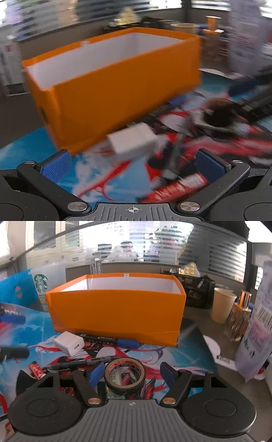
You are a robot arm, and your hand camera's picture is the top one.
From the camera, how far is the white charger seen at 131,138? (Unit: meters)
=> 0.236 m
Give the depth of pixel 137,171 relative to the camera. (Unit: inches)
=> 8.6 in
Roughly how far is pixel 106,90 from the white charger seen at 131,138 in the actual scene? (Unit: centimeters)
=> 6.8 cm
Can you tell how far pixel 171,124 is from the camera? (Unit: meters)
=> 0.287 m
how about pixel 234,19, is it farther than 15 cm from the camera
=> yes
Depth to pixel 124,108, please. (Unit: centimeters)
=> 26.3 cm
